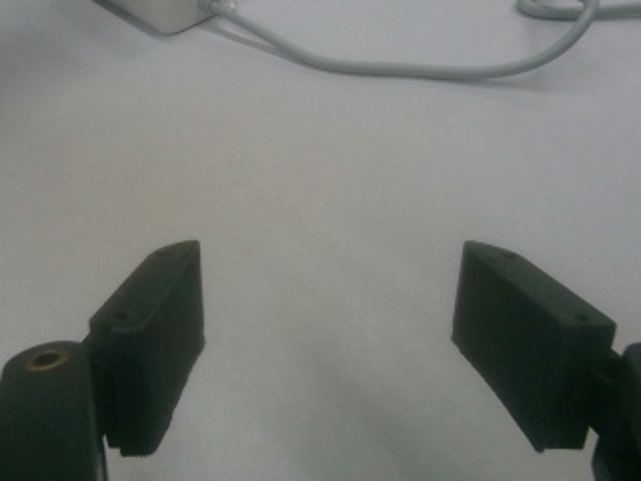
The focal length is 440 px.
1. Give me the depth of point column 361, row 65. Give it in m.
0.280 meters
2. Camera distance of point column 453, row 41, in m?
0.301 meters
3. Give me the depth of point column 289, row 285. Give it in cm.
19.2 centimeters
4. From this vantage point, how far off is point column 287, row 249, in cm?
20.3 centimeters
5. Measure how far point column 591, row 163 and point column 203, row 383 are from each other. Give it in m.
0.214 meters
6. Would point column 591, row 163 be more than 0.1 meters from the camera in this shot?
yep
